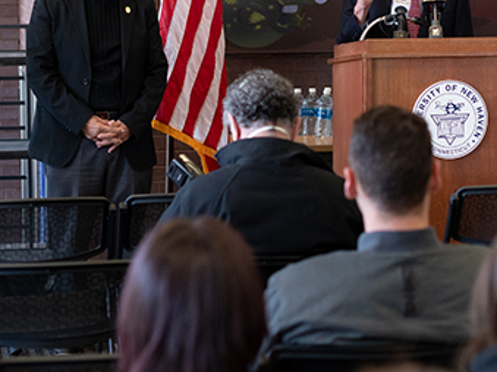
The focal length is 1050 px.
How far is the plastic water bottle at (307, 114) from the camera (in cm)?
527.0
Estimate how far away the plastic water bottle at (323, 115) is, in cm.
517.6
